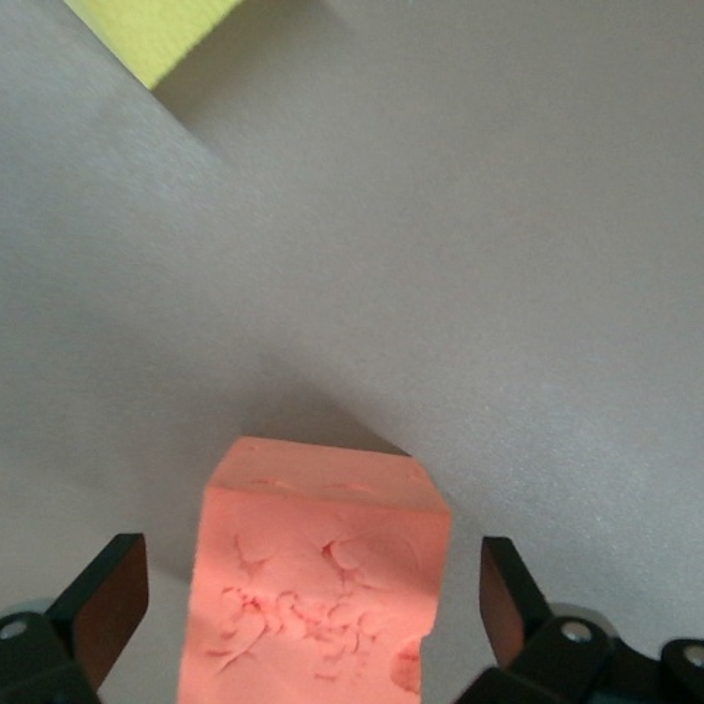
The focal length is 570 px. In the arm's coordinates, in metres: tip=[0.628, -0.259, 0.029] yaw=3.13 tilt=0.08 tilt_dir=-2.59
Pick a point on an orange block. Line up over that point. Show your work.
Orange block: at (323, 541)
Going straight down, the gripper lands at: (313, 573)
Error right in the image ≈ 0.003 m
Error up in the image ≈ 0.017 m
Image right, in the arm's axes = (cos(yaw), sin(yaw)) = (cos(3.13), sin(3.13)) = (-1.000, 0.012)
Image up, in the arm's axes = (-sin(yaw), cos(yaw)) = (-0.012, -1.000)
Move = error right × image right + error up × image up = 0.003 × (-1.000, 0.012) + 0.017 × (-0.012, -1.000) = (-0.003, -0.017) m
New position = tip + move = (0.628, -0.259) + (-0.003, -0.017) = (0.625, -0.276) m
Distance to move = √((-0.003)² + (-0.017)²) = 0.017 m
Already lined up (within 0.02 m)? 0.017 < 0.02, so yes
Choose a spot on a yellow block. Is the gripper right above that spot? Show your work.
Yellow block: at (150, 33)
Going straight down, the gripper lands at: (313, 573)
Error right in the image ≈ -0.042 m
Error up in the image ≈ 0.153 m
Image right, in the arm's axes = (cos(yaw), sin(yaw)) = (cos(3.13), sin(3.13)) = (-1.000, 0.012)
Image up, in the arm's axes = (-sin(yaw), cos(yaw)) = (-0.012, -1.000)
Move = error right × image right + error up × image up = -0.042 × (-1.000, 0.012) + 0.153 × (-0.012, -1.000) = (0.040, -0.154) m
New position = tip + move = (0.628, -0.259) + (0.040, -0.154) = (0.668, -0.413) m
Distance to move = √(0.040² + (-0.154)²) = 0.159 m
Lined up (within 0.02 m)? 0.159 ≥ 0.02, so no
